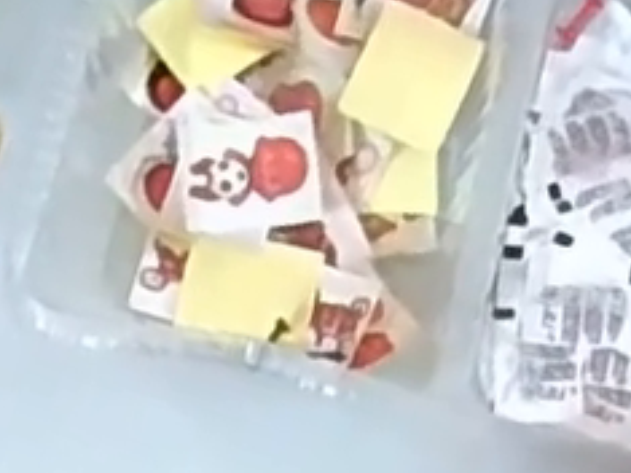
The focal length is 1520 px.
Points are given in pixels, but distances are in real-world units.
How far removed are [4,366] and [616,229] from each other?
174 mm

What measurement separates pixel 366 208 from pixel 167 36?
7.4 cm

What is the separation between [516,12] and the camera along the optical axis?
429 millimetres

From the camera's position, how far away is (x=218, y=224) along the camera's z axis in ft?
1.38

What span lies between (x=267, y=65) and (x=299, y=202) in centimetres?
4.4

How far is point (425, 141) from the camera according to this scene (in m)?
0.43

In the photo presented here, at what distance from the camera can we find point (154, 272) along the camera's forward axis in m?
0.42

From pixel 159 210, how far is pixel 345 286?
0.06 metres

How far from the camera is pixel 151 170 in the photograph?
16.65 inches

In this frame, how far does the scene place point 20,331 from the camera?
0.42 meters

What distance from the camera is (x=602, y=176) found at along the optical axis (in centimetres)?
42.8

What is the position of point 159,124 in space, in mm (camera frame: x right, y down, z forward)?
(-44, -31, 429)

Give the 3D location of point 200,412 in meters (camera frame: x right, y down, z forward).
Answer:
(-0.032, 0.049, 0.424)

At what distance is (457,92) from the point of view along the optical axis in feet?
1.42

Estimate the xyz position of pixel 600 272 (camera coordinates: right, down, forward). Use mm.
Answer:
(78, 10, 421)

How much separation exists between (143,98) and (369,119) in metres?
0.06

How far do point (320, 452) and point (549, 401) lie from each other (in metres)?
0.06

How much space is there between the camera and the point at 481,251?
1.406ft
